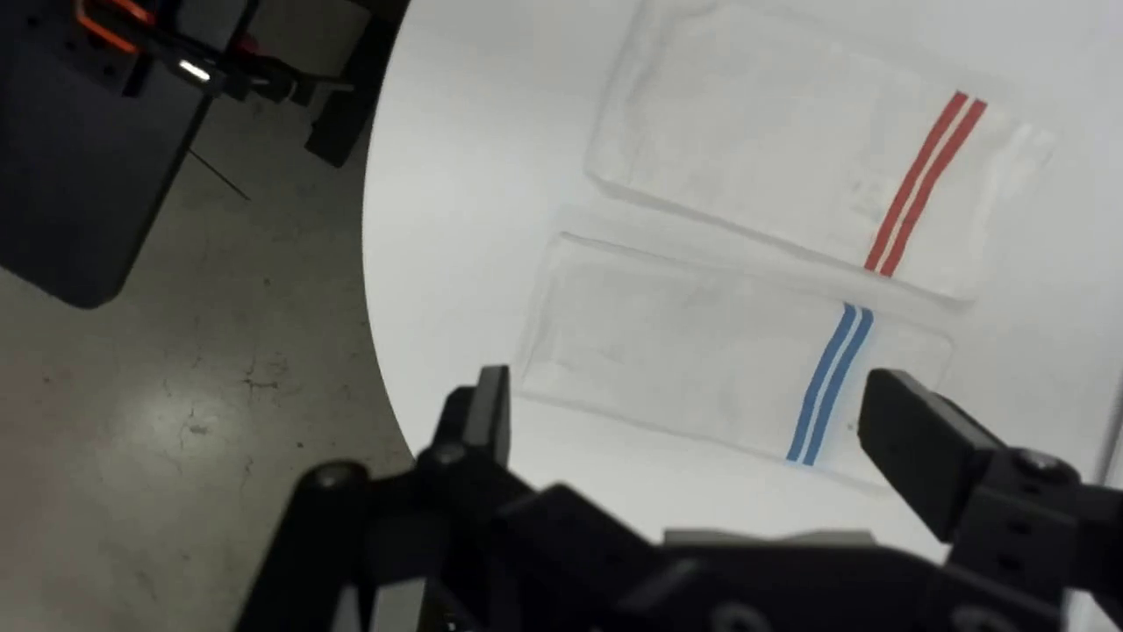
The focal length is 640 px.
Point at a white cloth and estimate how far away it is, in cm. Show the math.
Pixel: (766, 128)
Endpoints: (616, 70), (1001, 201)
Span in the image = sqrt((1001 - 616)**2 + (201 - 70)**2) = 407 px
Physical span ~ 31.2 cm
Distance = focal length * physical span / span in the image = 640 * 31.2 / 407 = 49.1 cm
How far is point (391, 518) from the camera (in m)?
0.11
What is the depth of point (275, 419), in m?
1.43
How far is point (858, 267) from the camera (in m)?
0.51
